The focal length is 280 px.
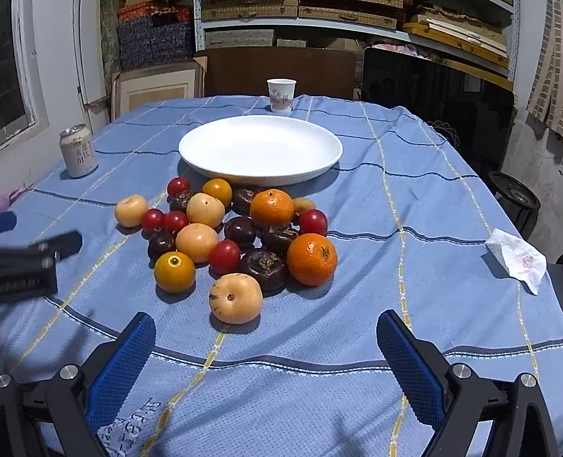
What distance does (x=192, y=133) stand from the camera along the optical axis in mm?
437

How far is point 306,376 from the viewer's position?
0.171 m

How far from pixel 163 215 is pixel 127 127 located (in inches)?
18.49

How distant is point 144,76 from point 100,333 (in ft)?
5.449

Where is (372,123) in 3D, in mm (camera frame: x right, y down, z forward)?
(233, -267, 637)

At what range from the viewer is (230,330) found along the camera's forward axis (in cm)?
20.3

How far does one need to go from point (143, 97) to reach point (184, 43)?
0.415 metres

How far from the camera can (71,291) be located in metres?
0.212

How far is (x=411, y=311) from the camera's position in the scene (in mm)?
218

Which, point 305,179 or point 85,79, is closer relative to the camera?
point 305,179

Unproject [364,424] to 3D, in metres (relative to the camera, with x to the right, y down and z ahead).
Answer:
(0.054, 0.123, 0.136)

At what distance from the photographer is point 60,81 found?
0.980 metres

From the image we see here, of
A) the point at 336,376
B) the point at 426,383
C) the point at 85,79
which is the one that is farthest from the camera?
the point at 85,79

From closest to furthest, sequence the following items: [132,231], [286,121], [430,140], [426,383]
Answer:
[426,383] → [132,231] → [286,121] → [430,140]

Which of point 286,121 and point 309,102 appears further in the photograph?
point 309,102

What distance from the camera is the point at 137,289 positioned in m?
0.227

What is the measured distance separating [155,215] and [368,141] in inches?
17.34

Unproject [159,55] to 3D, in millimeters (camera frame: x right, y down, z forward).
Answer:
(-750, -1101, 1358)

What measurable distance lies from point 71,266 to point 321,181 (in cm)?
34.5

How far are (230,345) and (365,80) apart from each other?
1437 mm

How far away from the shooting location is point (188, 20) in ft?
4.089

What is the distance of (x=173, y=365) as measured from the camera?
17.2cm

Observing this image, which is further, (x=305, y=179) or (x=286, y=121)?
(x=286, y=121)
